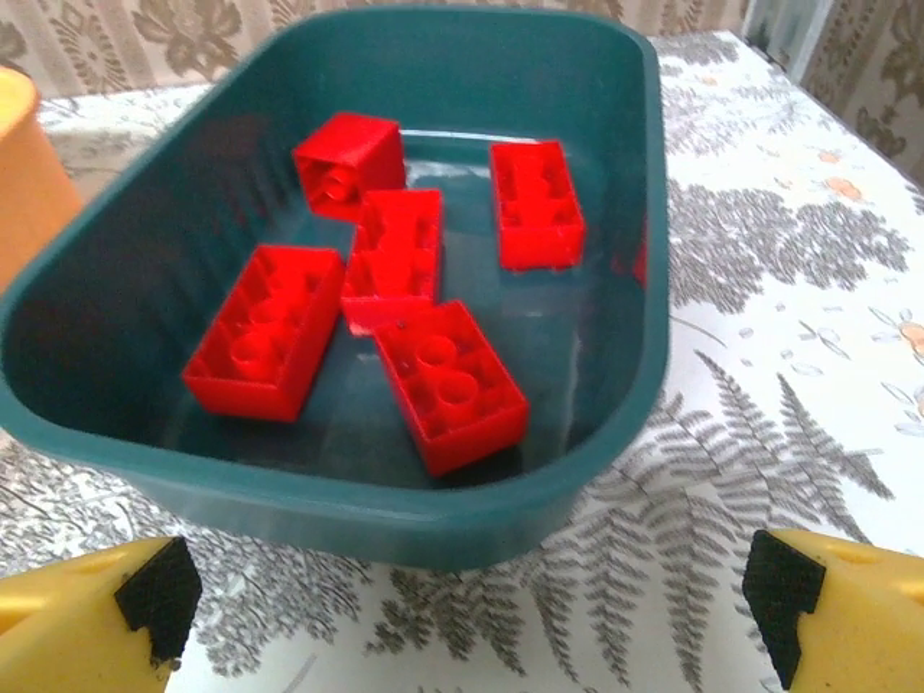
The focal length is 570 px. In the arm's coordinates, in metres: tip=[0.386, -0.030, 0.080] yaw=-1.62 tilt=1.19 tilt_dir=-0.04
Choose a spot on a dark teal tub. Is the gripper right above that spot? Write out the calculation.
Dark teal tub: at (104, 318)
Spot straight below the gripper: (483, 664)
Gap right in the picture: about -0.107 m
Gap up in the picture: about 0.082 m
Picture right, in the arm's axes = (cos(yaw), sin(yaw)) = (cos(-1.62), sin(-1.62)) = (-0.049, -0.999)
Picture up, in the arm's axes = (-sin(yaw), cos(yaw)) = (0.999, -0.049)
Move = gap right * picture right + gap up * picture up = -0.107 * (-0.049, -0.999) + 0.082 * (0.999, -0.049) = (0.087, 0.103) m
Target = tip + move = (0.386, -0.030) + (0.087, 0.103) = (0.473, 0.073) m
Length of the move = sqrt(0.087^2 + 0.103^2) = 0.135 m
Lined up (within 0.02 m)? 0.135 >= 0.02, so no
